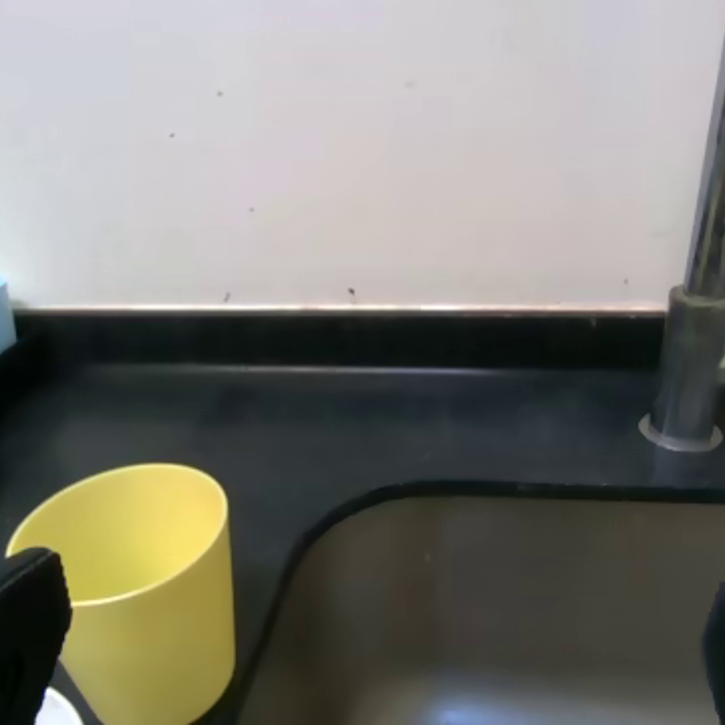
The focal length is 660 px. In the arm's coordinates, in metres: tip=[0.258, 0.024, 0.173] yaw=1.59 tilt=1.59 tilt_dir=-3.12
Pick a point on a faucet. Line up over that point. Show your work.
Faucet: at (713, 359)
Spot straight below the gripper: below the image
Gap right in the image ≈ 0.176 m
Gap up in the image ≈ 0.274 m
Image right, in the arm's axes = (cos(yaw), sin(yaw)) = (cos(1.59), sin(1.59)) = (-0.019, 1.000)
Image up, in the arm's axes = (-sin(yaw), cos(yaw)) = (-1.000, -0.019)
Move = gap right × image right + gap up × image up = 0.176 × (-0.019, 1.000) + 0.274 × (-1.000, -0.019) = (-0.277, 0.171) m
New position = tip + move = (0.258, 0.024) + (-0.277, 0.171) = (-0.019, 0.195) m
Length of the move = √((-0.277)² + 0.171²) = 0.326 m
Lined up before the move (within 0.02 m)? 0.326 ≥ 0.02, so no
